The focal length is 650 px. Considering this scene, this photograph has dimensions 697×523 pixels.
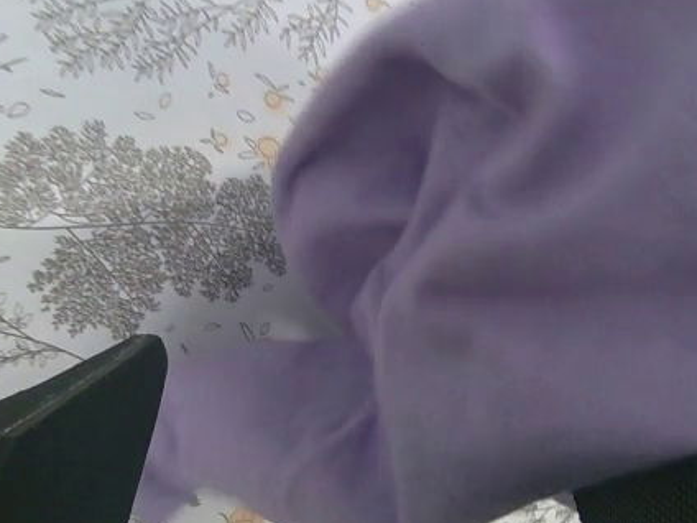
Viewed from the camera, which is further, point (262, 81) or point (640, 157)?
point (262, 81)

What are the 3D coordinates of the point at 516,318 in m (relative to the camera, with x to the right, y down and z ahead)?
(0.026, 0.009, 0.100)

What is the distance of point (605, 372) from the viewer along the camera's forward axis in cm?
9.0

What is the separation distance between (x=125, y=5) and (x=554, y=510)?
0.374 metres

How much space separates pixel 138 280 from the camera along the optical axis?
10.75 inches

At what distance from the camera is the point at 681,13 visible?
0.091m

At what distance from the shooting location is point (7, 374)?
243 mm

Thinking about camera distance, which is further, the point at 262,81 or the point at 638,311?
the point at 262,81

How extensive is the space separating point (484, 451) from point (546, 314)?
0.023 metres

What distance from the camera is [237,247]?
0.980ft

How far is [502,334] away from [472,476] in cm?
2.3

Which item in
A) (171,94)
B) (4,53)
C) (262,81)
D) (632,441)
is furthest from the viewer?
(262,81)

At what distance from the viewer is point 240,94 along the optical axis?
30.6cm

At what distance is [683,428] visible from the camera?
8.5cm

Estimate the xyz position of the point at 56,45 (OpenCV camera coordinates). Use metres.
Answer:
(-0.118, -0.087, 0.262)

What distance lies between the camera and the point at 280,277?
0.310 metres

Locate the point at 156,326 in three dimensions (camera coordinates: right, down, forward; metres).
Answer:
(-0.082, 0.028, 0.276)

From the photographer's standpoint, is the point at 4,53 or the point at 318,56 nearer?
the point at 4,53

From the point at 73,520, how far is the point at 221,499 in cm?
19.3

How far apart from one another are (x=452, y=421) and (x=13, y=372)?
8.01 inches

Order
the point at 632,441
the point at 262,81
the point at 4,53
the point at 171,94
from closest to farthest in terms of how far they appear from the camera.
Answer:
the point at 632,441, the point at 4,53, the point at 171,94, the point at 262,81

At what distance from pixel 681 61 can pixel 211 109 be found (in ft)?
0.778

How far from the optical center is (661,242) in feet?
0.290
